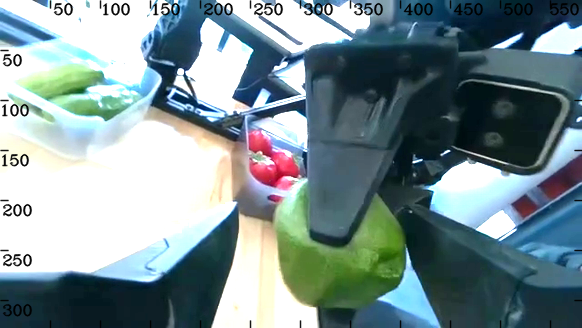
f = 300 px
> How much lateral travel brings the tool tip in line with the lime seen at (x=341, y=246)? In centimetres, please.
0.4 cm to the right.
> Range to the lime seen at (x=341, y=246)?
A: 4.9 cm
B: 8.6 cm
B
